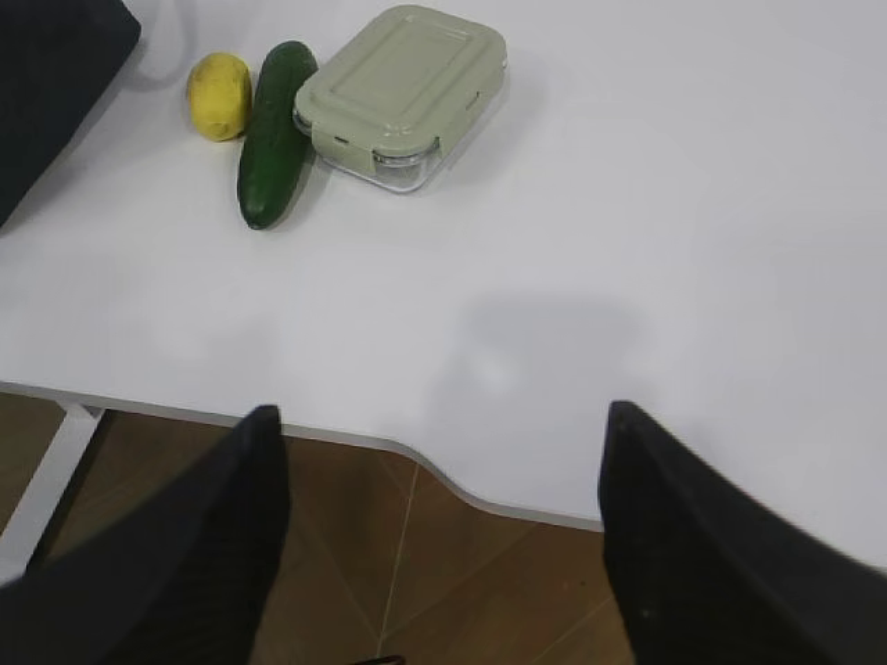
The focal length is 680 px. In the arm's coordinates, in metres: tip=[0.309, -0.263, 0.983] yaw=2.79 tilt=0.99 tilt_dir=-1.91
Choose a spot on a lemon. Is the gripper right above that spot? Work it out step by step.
Lemon: pixel (219, 89)
Where the gripper would land: (445, 628)
Error right in the image ≈ -0.149 m
Error up in the image ≈ 0.342 m
Image right, in the arm's axes = (cos(yaw), sin(yaw)) = (cos(2.79), sin(2.79)) = (-0.939, 0.344)
Image up, in the arm's axes = (-sin(yaw), cos(yaw)) = (-0.344, -0.939)
Move = error right · image right + error up · image up = -0.149 · (-0.939, 0.344) + 0.342 · (-0.344, -0.939) = (0.022, -0.372) m
Target = tip + move = (0.309, -0.263) + (0.022, -0.372) = (0.331, -0.635) m
Length of the move = √(0.022² + (-0.372)²) = 0.373 m
Lined up (within 0.02 m)? 0.373 ≥ 0.02, so no
